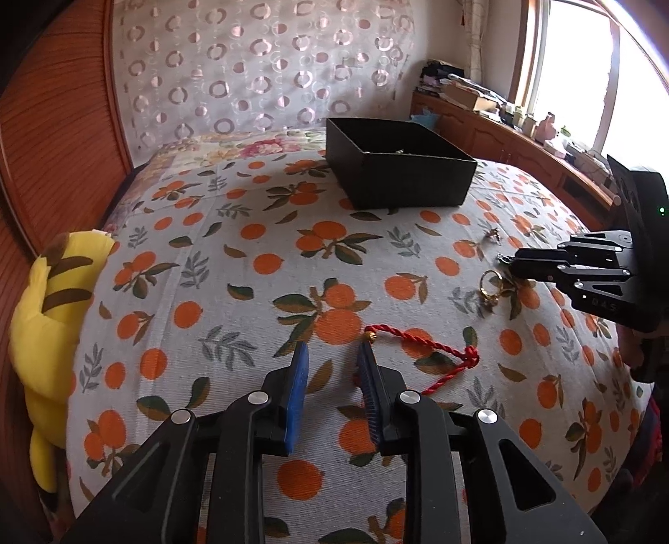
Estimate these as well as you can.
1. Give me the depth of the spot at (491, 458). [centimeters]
4.5
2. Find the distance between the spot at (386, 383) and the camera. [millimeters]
84
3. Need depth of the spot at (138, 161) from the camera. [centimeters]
147.9
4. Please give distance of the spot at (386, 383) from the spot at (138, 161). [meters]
2.388
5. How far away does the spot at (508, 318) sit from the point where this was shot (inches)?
6.2
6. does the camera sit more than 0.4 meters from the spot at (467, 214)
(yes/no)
no
